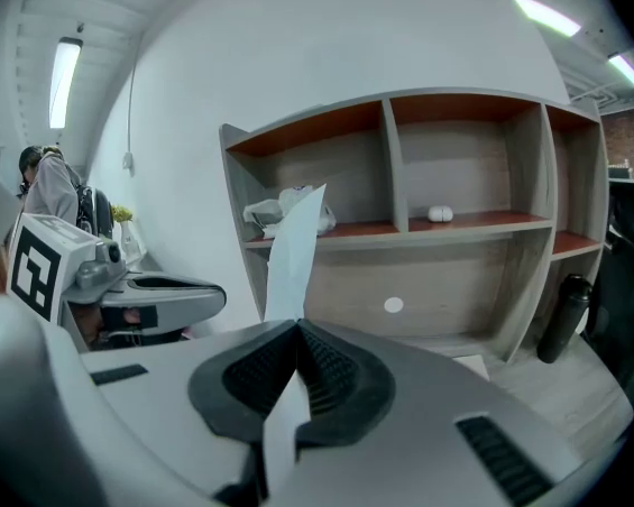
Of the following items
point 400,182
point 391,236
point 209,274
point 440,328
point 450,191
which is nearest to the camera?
point 400,182

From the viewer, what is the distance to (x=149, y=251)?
798mm

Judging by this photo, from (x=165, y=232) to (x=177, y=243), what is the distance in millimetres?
122

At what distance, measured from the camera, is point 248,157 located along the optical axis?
0.348 metres

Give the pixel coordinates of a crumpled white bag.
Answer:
(279,213)

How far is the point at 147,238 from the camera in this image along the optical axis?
0.758 metres

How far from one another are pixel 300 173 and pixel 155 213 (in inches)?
33.56

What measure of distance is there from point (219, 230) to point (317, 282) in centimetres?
38.6

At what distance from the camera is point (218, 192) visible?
0.487 m

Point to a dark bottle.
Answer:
(560, 319)

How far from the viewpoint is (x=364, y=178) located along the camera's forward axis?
0.352 m

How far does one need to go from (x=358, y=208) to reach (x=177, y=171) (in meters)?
0.715

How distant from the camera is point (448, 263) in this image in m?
0.355

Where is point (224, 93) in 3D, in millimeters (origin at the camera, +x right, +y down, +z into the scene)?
(-285, -507, 357)

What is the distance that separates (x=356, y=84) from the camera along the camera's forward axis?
0.279m

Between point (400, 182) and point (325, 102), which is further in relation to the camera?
point (325, 102)

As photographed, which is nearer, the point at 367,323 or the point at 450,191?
the point at 450,191

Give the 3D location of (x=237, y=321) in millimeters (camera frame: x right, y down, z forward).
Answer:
(-348, 309, 687)

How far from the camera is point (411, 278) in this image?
15.58 inches
